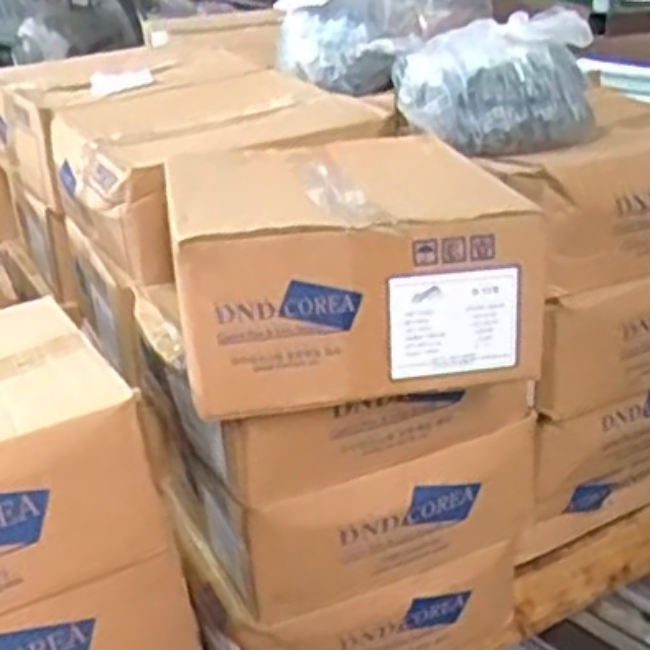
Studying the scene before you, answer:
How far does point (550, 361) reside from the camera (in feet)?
3.189

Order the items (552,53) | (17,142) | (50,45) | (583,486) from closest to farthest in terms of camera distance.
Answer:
(552,53) → (583,486) → (17,142) → (50,45)

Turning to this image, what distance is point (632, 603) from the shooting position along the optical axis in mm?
1229

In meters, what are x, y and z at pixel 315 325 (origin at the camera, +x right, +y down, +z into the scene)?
(-0.007, 0.000, 0.737)

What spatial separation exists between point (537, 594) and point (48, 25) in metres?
1.673

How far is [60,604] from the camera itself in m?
0.759

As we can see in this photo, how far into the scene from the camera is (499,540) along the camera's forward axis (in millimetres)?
1011

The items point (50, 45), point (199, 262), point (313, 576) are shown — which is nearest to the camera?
point (199, 262)

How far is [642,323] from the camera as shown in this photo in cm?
98.8

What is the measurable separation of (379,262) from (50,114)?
62.0cm

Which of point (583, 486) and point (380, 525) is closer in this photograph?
point (380, 525)

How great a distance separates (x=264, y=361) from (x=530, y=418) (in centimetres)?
36.3

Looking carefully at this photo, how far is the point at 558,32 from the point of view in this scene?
1040 millimetres

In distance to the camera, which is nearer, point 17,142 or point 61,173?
point 61,173

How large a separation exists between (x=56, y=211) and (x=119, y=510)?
1.976ft

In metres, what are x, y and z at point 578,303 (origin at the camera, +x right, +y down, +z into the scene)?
(0.242, -0.020, 0.938)

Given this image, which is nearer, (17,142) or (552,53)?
(552,53)

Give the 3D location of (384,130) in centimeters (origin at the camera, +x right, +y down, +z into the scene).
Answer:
(6.6, -21.6, 110.6)

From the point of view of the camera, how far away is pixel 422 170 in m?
0.906

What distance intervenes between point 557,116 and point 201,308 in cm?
47.5

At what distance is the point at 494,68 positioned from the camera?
1.004 metres

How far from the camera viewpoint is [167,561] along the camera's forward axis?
0.794m

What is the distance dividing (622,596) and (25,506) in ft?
2.692
